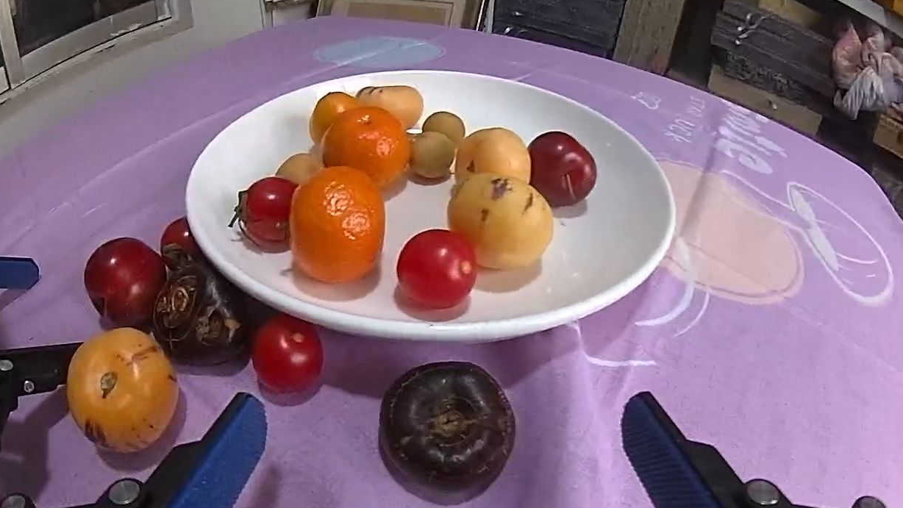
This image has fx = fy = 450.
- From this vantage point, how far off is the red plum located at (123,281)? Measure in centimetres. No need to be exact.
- Roughly 16 cm.
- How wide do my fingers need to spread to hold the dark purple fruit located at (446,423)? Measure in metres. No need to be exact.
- Roughly 0.04 m.
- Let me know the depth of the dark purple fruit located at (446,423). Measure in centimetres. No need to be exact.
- Roughly 13 cm.
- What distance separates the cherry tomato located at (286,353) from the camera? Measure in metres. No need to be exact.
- Roughly 0.15 m.
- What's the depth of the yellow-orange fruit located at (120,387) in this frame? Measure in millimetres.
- Roughly 117 mm.
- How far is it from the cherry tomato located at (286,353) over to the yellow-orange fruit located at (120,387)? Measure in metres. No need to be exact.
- Roughly 0.06 m.
